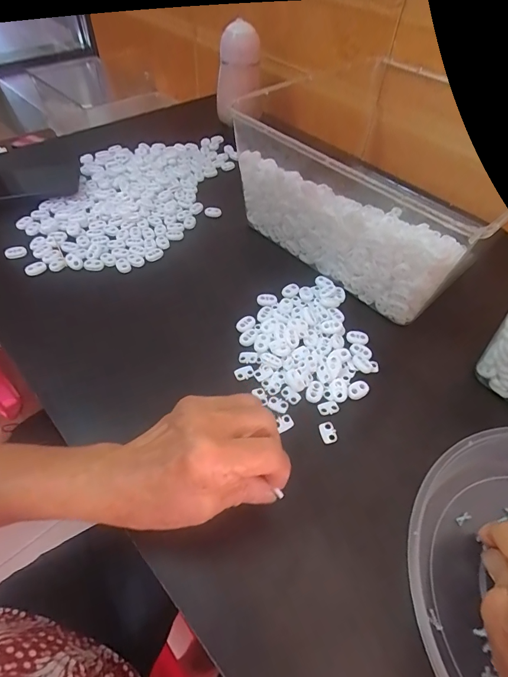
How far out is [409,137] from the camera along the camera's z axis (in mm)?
593

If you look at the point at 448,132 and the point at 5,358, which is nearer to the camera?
the point at 448,132

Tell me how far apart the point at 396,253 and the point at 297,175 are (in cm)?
15.7

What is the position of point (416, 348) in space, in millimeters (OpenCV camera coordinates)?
(180, 11, 422)

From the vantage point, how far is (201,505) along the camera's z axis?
220mm

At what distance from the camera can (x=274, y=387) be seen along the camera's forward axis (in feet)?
1.18

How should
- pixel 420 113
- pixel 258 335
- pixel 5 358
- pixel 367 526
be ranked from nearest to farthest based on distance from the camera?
pixel 367 526
pixel 258 335
pixel 420 113
pixel 5 358

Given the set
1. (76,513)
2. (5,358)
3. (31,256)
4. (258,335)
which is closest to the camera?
(76,513)

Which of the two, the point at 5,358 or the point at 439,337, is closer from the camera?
the point at 439,337

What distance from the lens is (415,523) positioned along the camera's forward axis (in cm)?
25.7

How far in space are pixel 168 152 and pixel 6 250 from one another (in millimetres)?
299

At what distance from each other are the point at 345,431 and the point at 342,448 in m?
0.02

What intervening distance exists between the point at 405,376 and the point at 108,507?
30.7 centimetres

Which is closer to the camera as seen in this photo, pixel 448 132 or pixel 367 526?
pixel 367 526

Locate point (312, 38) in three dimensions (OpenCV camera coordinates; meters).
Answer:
(0.109, -0.556, 0.706)

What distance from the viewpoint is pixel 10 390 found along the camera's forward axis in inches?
39.69

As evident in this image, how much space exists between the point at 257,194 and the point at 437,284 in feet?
0.76

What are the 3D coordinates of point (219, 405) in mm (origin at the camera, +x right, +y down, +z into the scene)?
(-22, 42, 241)

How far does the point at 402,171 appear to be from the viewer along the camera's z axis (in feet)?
2.07

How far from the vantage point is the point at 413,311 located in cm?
39.8

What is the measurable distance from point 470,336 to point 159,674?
1.762 ft

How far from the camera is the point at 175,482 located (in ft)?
0.69

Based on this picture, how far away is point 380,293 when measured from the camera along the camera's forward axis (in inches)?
16.00
